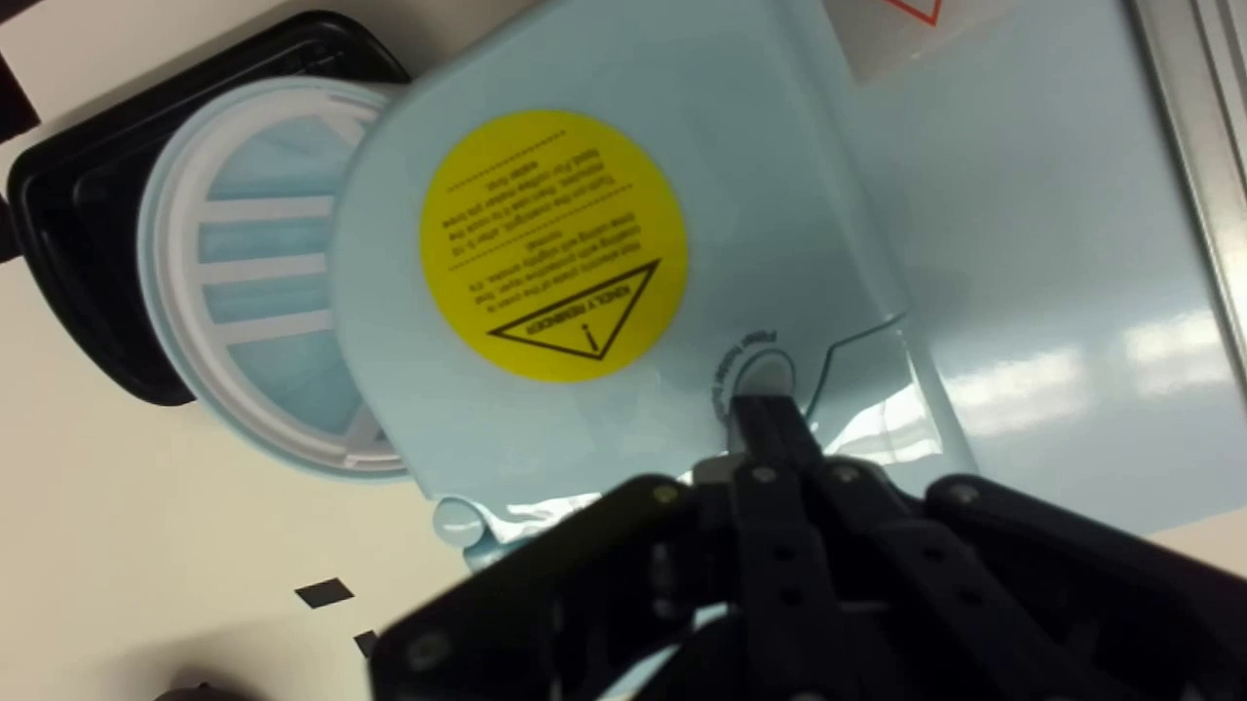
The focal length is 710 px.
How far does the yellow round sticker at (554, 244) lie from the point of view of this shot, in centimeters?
Roughly 16.9 cm.
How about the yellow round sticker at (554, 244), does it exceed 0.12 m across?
No.
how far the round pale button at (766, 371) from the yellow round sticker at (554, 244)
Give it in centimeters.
Roughly 5.9 cm.
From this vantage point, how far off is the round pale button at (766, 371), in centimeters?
Roughly 17.2 cm.
